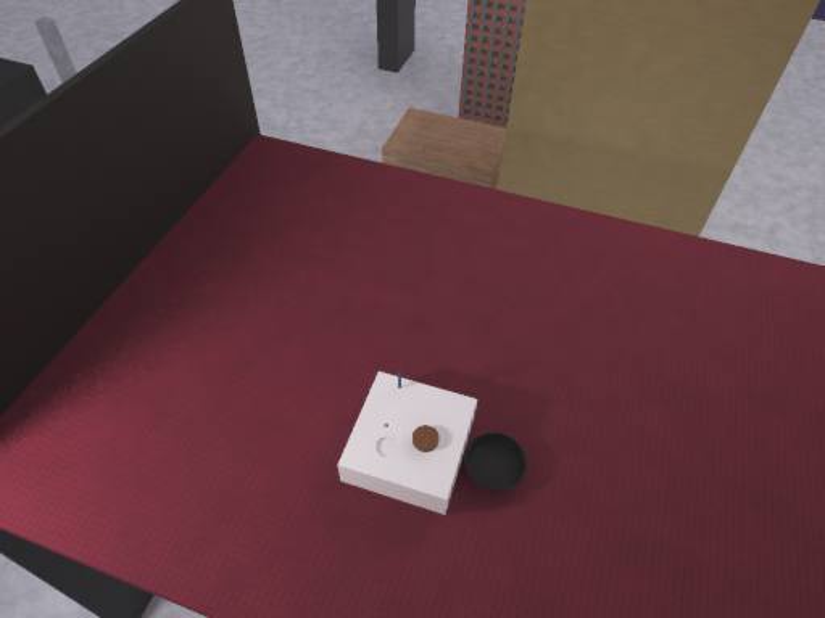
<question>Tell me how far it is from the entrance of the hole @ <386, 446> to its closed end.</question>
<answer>about 0.4 cm</answer>
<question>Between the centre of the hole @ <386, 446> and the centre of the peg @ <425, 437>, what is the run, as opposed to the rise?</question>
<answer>about 6.3 cm</answer>
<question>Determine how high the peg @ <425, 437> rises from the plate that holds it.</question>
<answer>about 1.0 cm</answer>
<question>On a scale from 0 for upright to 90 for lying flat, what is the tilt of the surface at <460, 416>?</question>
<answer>about 90°</answer>
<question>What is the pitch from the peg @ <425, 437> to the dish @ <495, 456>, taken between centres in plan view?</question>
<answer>about 11.9 cm</answer>
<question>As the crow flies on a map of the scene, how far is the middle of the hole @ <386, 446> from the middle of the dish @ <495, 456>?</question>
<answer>about 17.9 cm</answer>
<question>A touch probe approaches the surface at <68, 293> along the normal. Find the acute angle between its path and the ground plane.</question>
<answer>about 0°</answer>
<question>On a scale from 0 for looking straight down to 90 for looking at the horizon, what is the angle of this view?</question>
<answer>about 40°</answer>
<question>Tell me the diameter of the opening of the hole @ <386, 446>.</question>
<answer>about 3.5 cm</answer>
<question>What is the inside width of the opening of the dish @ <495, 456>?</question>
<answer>about 9.8 cm</answer>
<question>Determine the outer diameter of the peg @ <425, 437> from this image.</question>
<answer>about 4.3 cm</answer>
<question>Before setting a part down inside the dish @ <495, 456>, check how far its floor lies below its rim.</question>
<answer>about 1.7 cm</answer>
